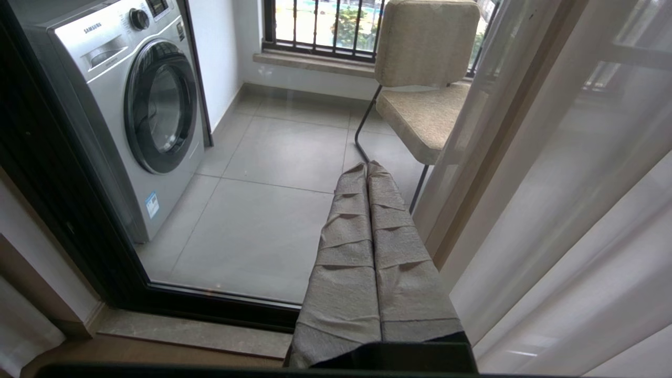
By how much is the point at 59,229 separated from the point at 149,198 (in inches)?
14.20

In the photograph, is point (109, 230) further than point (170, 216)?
No

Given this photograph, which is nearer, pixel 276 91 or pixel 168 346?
pixel 168 346

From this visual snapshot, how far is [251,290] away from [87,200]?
23.54 inches

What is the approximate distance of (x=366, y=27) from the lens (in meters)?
1.94

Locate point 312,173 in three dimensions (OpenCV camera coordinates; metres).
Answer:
(-0.131, -0.105, 1.674)

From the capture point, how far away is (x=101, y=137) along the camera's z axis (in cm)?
91.6

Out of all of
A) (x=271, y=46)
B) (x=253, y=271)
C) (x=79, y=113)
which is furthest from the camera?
(x=271, y=46)

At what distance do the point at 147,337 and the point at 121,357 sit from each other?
0.265 ft

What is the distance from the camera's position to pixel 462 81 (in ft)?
5.74

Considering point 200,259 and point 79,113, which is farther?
point 200,259

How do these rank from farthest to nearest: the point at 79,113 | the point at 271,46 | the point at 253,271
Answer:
the point at 271,46 > the point at 253,271 > the point at 79,113

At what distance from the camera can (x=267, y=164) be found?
1.69m

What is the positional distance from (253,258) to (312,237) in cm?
25.1

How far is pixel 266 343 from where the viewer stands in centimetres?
106.7

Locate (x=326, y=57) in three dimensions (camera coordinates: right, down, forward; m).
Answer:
(-0.075, -0.822, 2.018)

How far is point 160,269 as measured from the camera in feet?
4.08

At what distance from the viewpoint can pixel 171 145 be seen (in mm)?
1279

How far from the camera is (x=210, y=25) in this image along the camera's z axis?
1.52 meters

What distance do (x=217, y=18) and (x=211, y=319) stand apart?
4.369 feet

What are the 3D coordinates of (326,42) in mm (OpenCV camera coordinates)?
(-72, -905, 2005)

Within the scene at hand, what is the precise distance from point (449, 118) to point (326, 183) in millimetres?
630

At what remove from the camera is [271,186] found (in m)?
1.58
